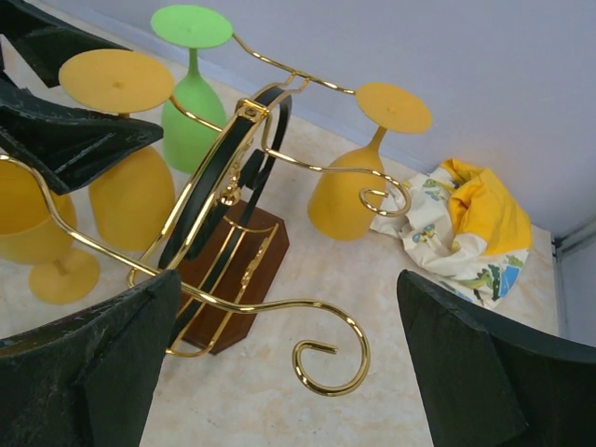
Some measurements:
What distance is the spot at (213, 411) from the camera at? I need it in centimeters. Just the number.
40.3
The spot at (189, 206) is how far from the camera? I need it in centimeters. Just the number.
21.8
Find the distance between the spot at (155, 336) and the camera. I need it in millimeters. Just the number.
122
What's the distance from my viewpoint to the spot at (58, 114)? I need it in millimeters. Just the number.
223
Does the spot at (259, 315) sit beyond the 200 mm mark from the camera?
Yes
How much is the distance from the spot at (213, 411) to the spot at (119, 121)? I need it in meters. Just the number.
0.318
